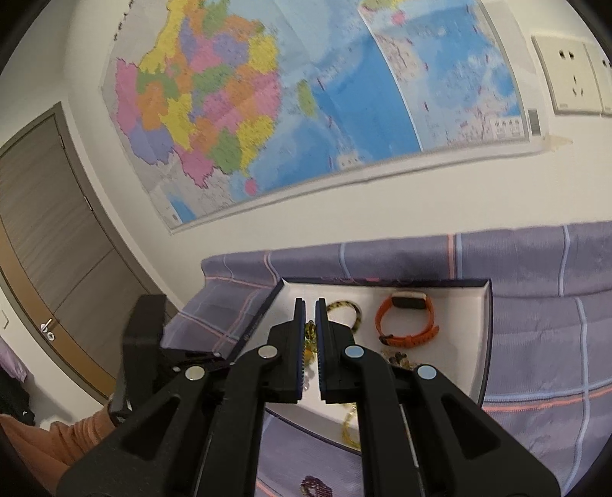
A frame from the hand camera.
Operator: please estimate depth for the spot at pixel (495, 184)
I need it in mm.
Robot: The spot at pixel (495, 184) sits about 197 mm away.
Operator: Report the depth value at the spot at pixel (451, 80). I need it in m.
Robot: The camera is 0.156 m from the spot at pixel (451, 80).
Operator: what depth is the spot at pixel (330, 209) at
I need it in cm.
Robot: It's 34.5 cm away.
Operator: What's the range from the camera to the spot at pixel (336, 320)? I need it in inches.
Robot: About 11.4 in from the camera.
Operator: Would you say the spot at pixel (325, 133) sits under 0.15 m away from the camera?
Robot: No.
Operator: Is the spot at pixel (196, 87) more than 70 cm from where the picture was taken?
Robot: No.
